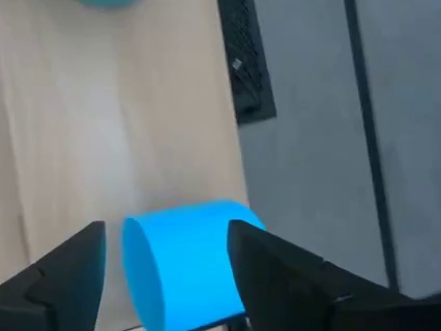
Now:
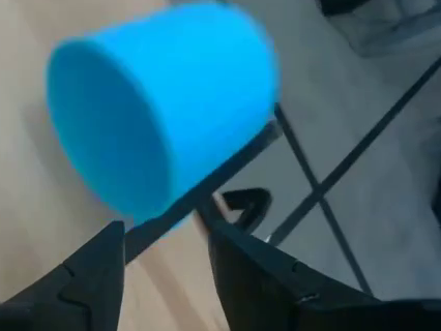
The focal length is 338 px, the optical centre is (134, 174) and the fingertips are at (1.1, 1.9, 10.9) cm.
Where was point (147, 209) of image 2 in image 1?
out of view
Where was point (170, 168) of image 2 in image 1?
[164, 313]
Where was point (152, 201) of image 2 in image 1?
[156, 329]
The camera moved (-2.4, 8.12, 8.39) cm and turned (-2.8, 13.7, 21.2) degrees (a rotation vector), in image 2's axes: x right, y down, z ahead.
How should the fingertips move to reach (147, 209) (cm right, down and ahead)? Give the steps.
Match in image 1: out of view, so can't triangulate
Estimated depth ≈ 15.5 cm
Right of the camera = (x − centre x) × depth / focal length = (147 − 134) × 15.5 / 338 = 0.6 cm
Down from the camera = (y − centre y) × depth / focal length = (209 − 174) × 15.5 / 338 = 1.6 cm
Offset = (right, down, depth) − fingertips = (0.6, 1.6, 15.5) − (1.1, 1.9, 10.9) = (-0.5, -0.3, 4.6) cm
If I closed now, would that point be between the fingertips? no
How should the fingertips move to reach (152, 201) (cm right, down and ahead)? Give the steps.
Match in image 1: (156, 329)
Lens distortion: small
Corrected for the turn = (156, 329) rotated by (2.8, -13.7, -21.2) degrees = (127, 306)
Disparity in y = 306 − 201 = 105 px
Pixels from centre = 306 − 174 = 132 px
Depth = (focal length × move down − pixels from centre × move ahead) / disparity = (338 × 8.12 − 132 × 8.39) / 105 = (2744.56 − 1107.48) / 105 = 1637.08 / 105 = 15.6 cm
Right of the camera = (x − centre x) × depth / focal length = (152 − 134) × 15.6 / 338 = 0.8 cm
Down from the camera = (y − centre y) × depth / focal length = (201 − 174) × 15.6 / 338 = 1.2 cm
Offset = (right, down, depth) − fingertips = (0.8, 1.2, 15.6) − (1.1, 1.9, 10.9) = (-0.3, -0.7, 4.7) cm
If I closed now, would that point be between the fingertips? no
